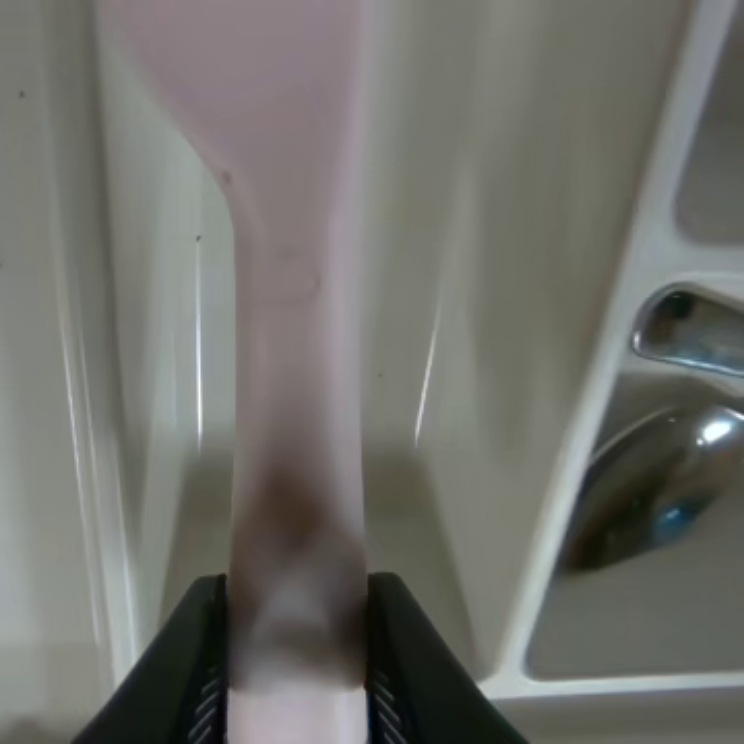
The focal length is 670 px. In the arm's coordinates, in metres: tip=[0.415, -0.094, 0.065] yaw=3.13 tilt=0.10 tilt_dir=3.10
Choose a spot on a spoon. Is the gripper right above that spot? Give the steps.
Spoon: pixel (662, 472)
Spot straight below the gripper: (298, 610)
Offset right in the picture ≈ 0.099 m
Offset up in the picture ≈ -0.024 m, ignoring height (the point only appears above the landing spot because of the viewpoint)
Picture right, in the arm's axes = (cos(yaw), sin(yaw)) = (cos(3.13), sin(3.13)) = (-1.000, 0.012)
Picture up, in the arm's axes = (-sin(yaw), cos(yaw)) = (-0.012, -1.000)
Move = offset right · picture right + offset up · picture up = 0.099 · (-1.000, 0.012) + (-0.024) · (-0.012, -1.000) = (-0.099, 0.025) m
Target = tip + move = (0.415, -0.094) + (-0.099, 0.025) = (0.316, -0.069) m
Length of the move = √((-0.099)² + 0.025²) = 0.102 m
Lined up (within 0.02 m)? 0.102 ≥ 0.02, so no
